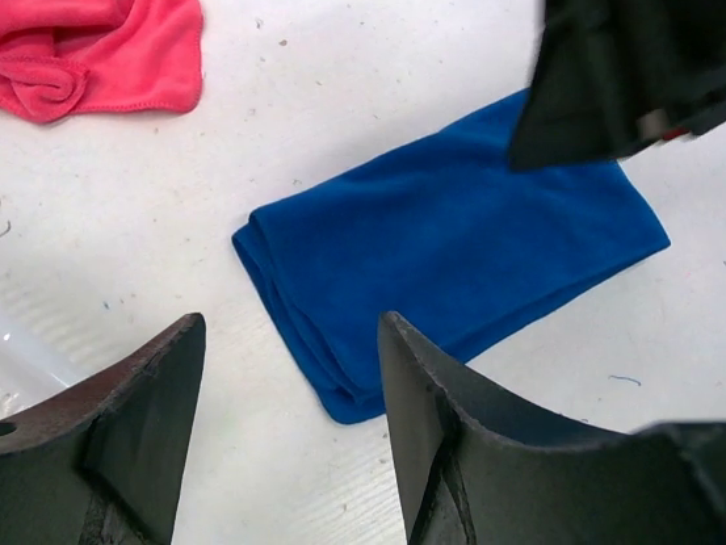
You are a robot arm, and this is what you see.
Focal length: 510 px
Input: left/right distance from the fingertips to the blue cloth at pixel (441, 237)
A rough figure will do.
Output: 4 inches to the right
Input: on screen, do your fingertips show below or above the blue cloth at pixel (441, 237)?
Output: below
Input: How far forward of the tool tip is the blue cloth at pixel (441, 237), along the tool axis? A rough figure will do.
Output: 7 inches
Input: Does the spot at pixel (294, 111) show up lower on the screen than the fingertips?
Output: no
